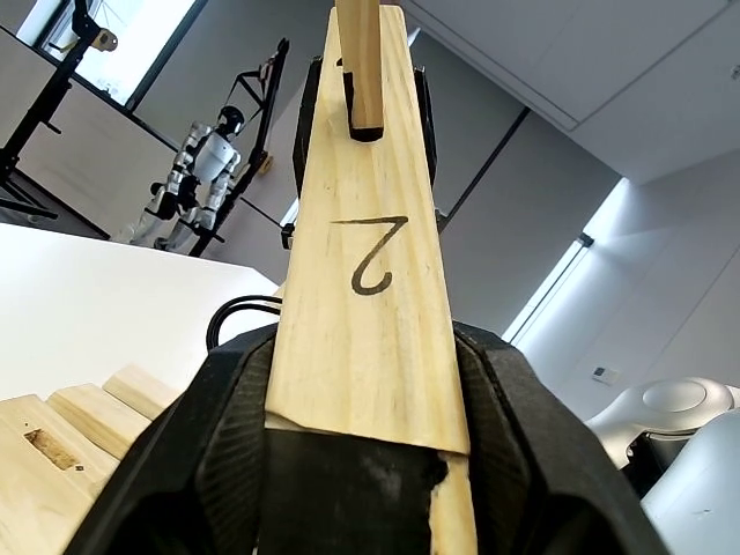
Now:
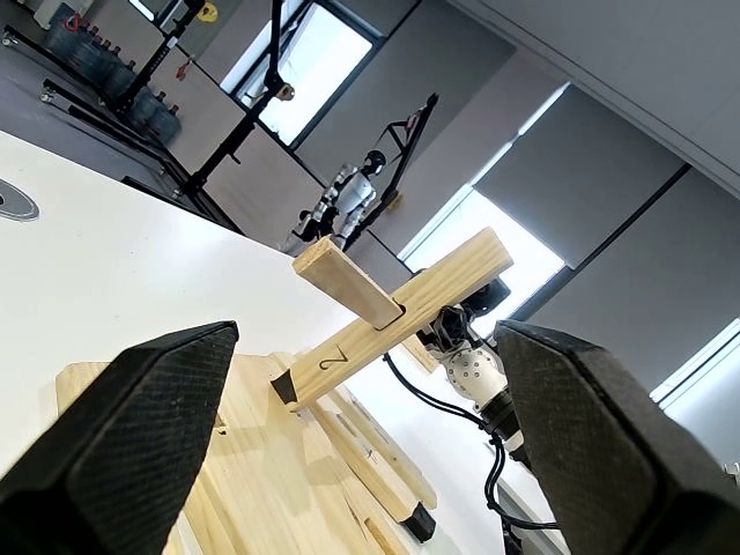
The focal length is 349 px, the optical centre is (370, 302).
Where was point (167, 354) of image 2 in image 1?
on the gripper
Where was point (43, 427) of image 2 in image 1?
out of view
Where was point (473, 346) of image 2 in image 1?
hidden
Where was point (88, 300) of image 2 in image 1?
out of view
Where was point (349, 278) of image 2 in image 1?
moved
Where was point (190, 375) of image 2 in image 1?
on the gripper
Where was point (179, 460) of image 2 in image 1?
on the gripper
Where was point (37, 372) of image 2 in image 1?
out of view
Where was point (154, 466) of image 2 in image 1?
on the gripper
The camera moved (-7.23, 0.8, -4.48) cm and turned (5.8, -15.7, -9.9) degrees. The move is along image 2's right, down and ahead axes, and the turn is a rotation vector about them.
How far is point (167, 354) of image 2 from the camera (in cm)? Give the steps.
Same point in image 1: it moves with the camera, so can't triangulate
Depth ≈ 6.8 cm
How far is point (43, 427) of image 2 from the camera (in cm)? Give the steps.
Same point in image 1: out of view, so can't triangulate
Depth ≈ 18.0 cm
